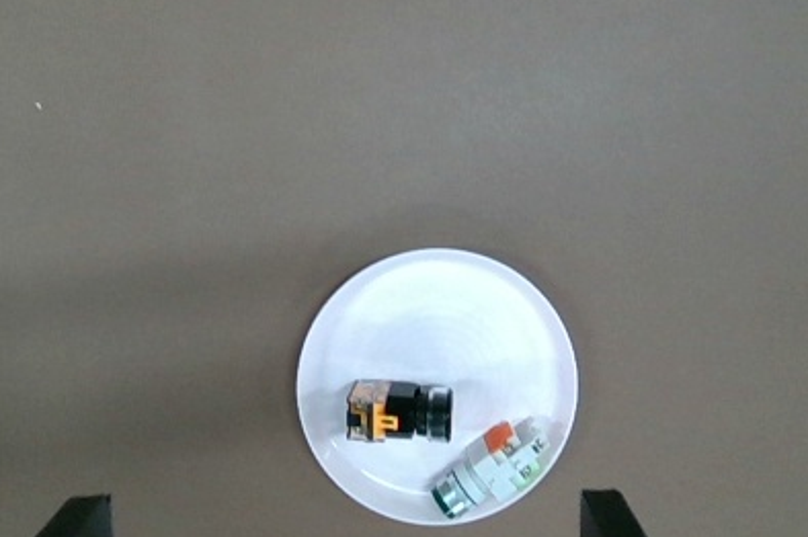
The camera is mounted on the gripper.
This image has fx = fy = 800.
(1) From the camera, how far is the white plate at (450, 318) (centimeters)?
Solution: 53.2
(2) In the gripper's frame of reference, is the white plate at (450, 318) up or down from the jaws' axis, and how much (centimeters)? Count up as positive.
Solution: -5.0
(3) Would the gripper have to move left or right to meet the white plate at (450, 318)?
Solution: right
